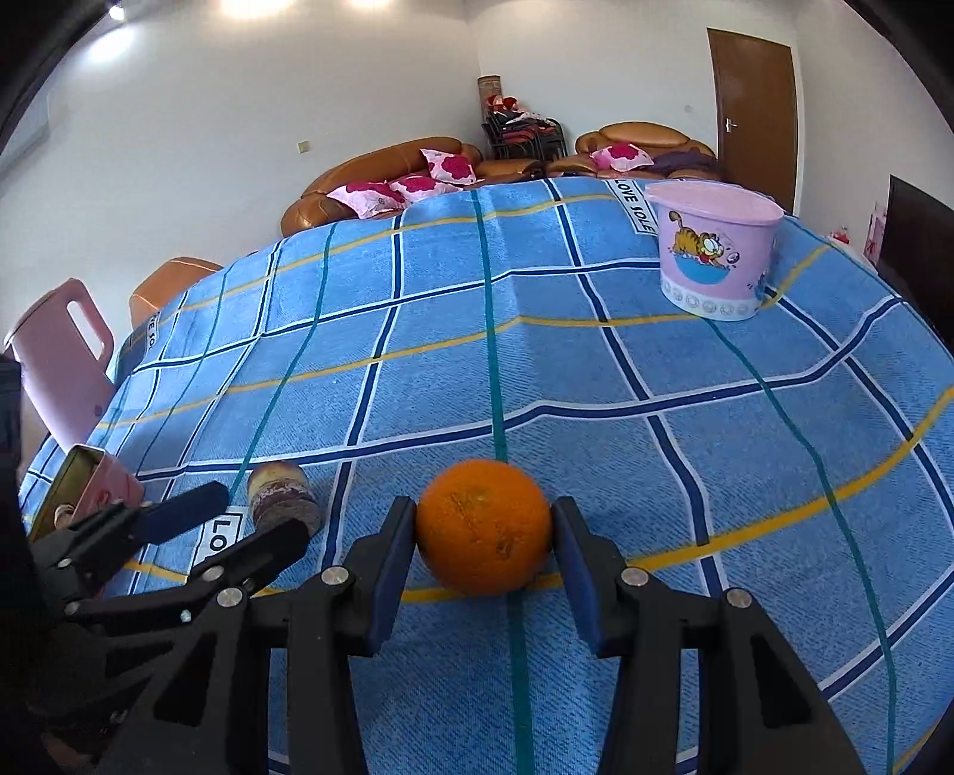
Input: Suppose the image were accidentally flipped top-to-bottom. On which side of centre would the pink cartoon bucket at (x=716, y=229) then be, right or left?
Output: right
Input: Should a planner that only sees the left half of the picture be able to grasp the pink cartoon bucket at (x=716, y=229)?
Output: no
